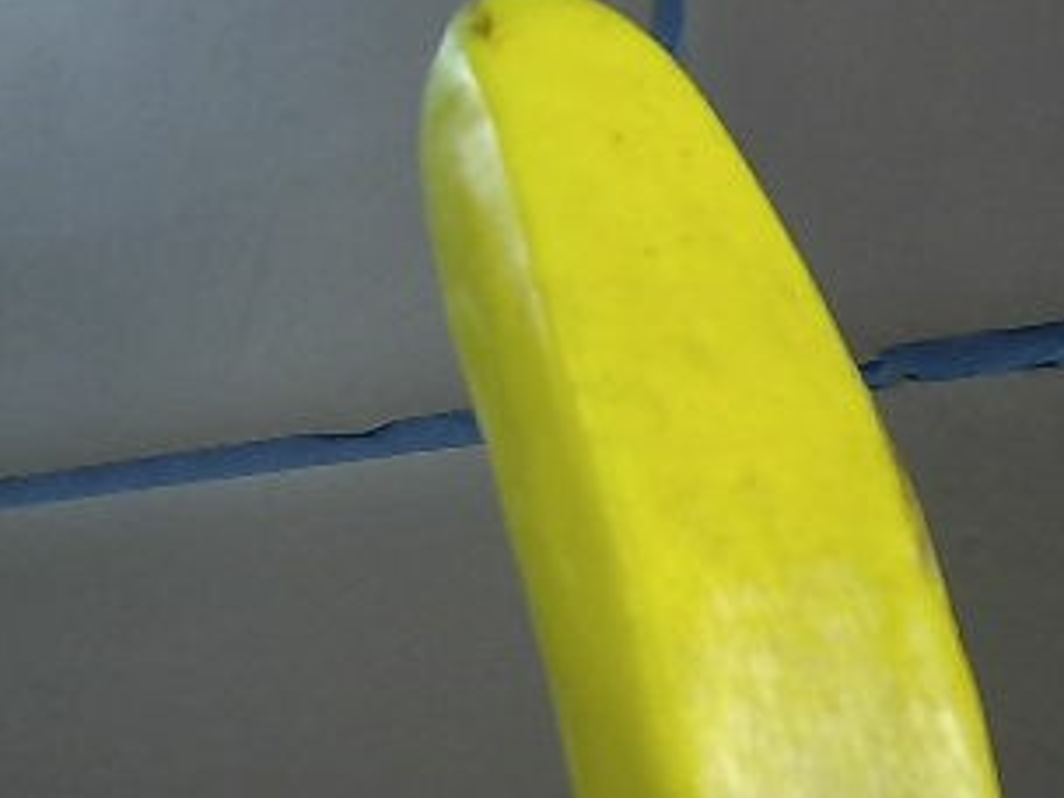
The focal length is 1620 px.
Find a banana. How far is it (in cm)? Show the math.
Pixel: (778, 750)
Edge pixels: (547, 664), (936, 577)
Size in the image = √((936 − 547)² + (664 − 577)²) = 399 px
Real size ≈ 3.1 cm
Distance from the camera = focal length × real size / size in the image = 1620 × 3.1 / 399 = 12.6 cm
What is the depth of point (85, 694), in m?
0.47
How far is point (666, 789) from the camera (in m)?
0.12
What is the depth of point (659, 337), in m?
0.13
